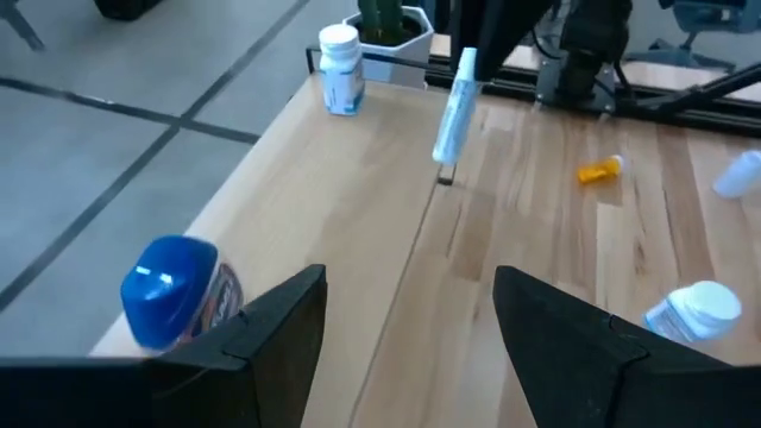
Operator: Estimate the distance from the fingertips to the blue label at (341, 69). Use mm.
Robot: 332
